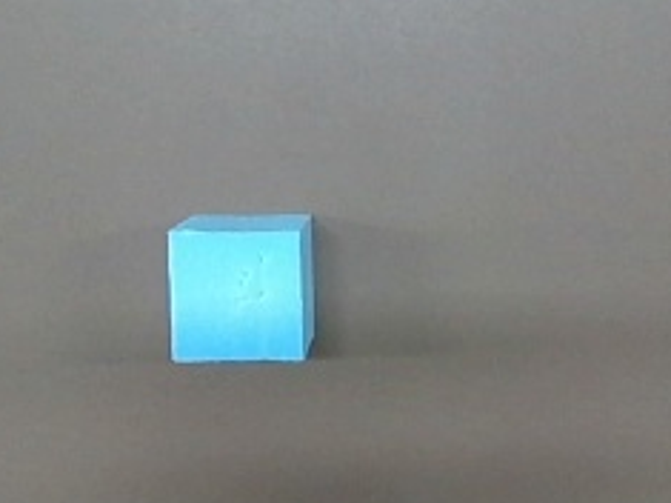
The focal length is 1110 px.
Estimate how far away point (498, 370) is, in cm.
55.5
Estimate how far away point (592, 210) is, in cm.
54.0
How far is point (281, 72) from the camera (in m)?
0.532
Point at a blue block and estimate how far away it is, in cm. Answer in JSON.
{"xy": [241, 267], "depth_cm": 49.0}
